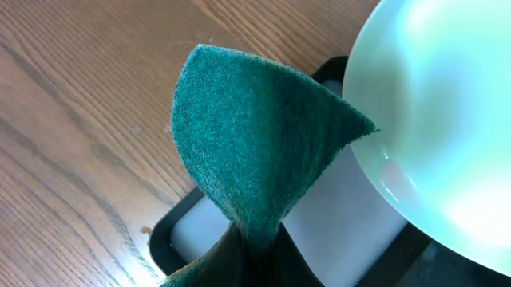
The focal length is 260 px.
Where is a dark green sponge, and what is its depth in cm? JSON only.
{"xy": [263, 126], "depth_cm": 7.8}
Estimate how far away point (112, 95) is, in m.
0.280
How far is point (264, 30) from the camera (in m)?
0.306
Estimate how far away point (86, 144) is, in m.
0.269
